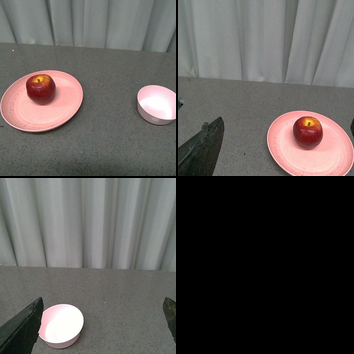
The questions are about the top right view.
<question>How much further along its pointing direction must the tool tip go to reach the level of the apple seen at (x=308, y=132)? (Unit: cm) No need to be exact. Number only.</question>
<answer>20</answer>
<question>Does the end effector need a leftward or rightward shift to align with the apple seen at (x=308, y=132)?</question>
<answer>right</answer>
